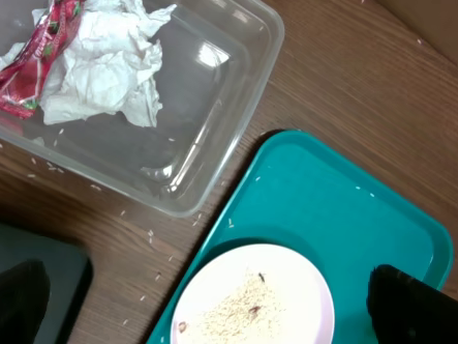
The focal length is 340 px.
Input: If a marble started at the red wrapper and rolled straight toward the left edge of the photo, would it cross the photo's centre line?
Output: no
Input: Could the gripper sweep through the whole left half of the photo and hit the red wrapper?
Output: yes
